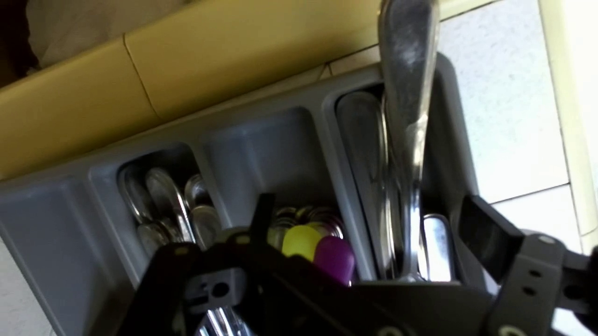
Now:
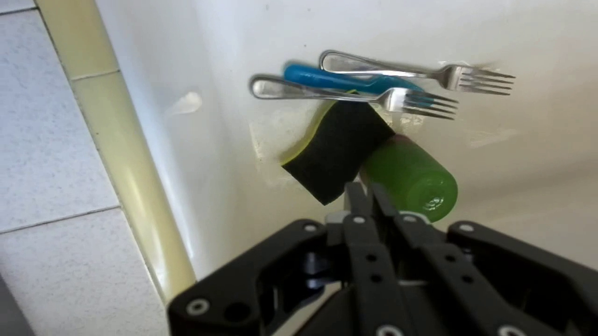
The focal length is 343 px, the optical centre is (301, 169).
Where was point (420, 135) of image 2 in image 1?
out of view
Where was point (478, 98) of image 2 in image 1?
out of view
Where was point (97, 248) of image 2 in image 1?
out of view
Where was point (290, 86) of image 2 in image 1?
out of view
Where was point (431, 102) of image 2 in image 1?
out of view
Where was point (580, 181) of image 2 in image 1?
out of view
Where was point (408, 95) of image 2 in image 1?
out of view
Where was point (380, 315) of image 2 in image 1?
on the gripper
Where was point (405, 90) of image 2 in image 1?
out of view
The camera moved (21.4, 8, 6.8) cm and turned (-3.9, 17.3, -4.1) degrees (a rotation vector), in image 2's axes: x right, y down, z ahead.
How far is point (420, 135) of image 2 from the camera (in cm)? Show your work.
In image 1: out of view, so can't triangulate
Estimated depth ≈ 40.4 cm
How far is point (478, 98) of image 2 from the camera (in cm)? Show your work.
In image 1: out of view, so can't triangulate
Estimated depth ≈ 39.5 cm
